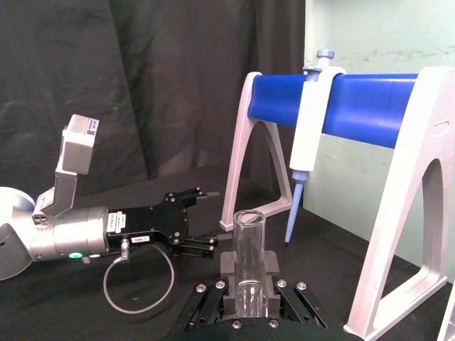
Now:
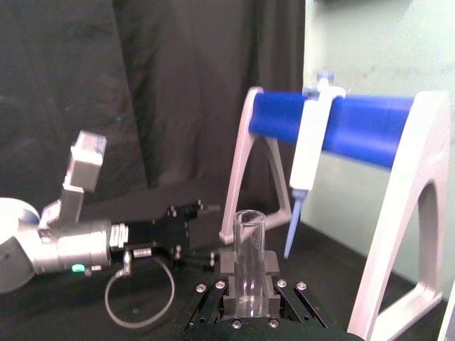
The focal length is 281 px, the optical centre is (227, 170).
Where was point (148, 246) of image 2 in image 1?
[146, 232]
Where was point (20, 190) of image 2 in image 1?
[19, 181]
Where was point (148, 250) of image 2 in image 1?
[146, 236]
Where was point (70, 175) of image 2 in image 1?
[62, 158]
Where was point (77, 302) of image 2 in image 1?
[77, 290]
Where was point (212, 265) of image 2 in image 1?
[211, 249]
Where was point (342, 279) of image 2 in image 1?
[344, 265]
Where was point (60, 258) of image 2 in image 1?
[56, 245]
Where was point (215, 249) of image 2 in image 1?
[214, 235]
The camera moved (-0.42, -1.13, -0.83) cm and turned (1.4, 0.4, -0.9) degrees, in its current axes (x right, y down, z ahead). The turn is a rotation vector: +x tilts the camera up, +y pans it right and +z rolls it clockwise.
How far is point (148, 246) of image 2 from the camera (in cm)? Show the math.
Same point in image 1: (146, 232)
Lens distortion: small
Without the rotation = (146, 232) rotated by (-1.4, -0.4, 0.9) degrees = (142, 238)
Disparity in y = 238 - 246 = -8 px, too small to triangulate
Depth ≈ 34.2 cm
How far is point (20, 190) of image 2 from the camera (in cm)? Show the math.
Same point in image 1: (19, 181)
Lens distortion: small
Without the rotation = (19, 181) rotated by (-1.4, -0.4, 0.9) degrees = (16, 185)
Disparity in y = 185 - 190 = -5 px, too small to triangulate
Depth ≈ 63.7 cm
